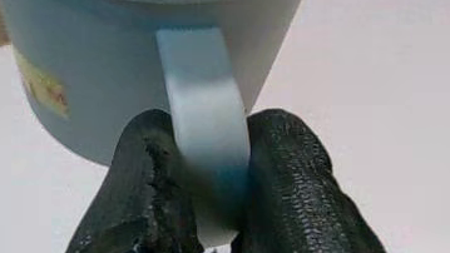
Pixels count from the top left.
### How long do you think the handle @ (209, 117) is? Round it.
~0.04m

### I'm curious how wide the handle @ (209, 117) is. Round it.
~0.01m

